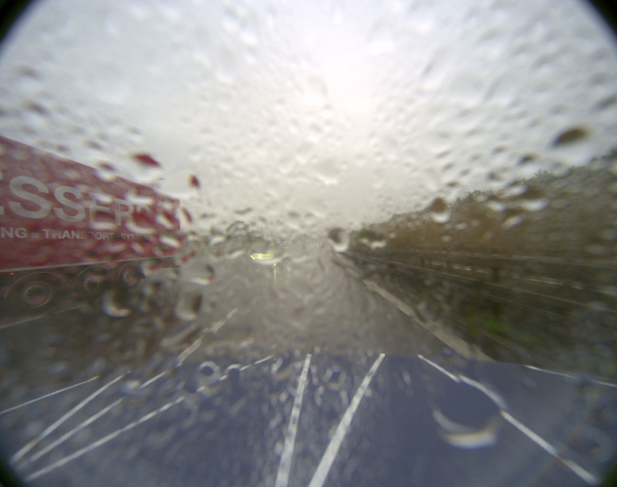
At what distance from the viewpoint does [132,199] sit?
26.0 feet

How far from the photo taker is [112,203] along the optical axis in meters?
7.11

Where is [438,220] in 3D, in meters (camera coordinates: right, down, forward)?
(3.99, -0.78, 6.72)

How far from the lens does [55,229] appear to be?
5537 mm

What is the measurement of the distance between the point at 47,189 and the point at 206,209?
8.15 meters

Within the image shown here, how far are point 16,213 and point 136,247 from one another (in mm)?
3295

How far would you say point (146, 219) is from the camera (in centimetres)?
860

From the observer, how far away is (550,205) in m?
3.46

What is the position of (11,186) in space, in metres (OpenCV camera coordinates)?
(-6.54, -1.30, 4.75)

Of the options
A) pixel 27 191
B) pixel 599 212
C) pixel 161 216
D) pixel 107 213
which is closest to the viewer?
pixel 599 212

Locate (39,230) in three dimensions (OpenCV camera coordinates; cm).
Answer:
(-651, -37, 521)

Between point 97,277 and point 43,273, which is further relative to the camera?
point 97,277

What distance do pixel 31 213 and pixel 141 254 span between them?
3.39 metres

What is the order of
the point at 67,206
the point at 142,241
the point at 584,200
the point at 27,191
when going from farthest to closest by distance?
1. the point at 142,241
2. the point at 67,206
3. the point at 27,191
4. the point at 584,200

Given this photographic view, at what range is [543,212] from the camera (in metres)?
3.27

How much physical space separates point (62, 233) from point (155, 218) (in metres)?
3.52

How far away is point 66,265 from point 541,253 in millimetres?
10751

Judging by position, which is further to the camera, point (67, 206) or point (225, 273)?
point (225, 273)

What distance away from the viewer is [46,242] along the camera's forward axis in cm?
533

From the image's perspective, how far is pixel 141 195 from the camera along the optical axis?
27.4 feet

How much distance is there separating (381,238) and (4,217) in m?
12.2

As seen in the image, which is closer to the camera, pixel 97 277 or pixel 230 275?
pixel 97 277

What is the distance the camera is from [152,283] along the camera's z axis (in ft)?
27.6
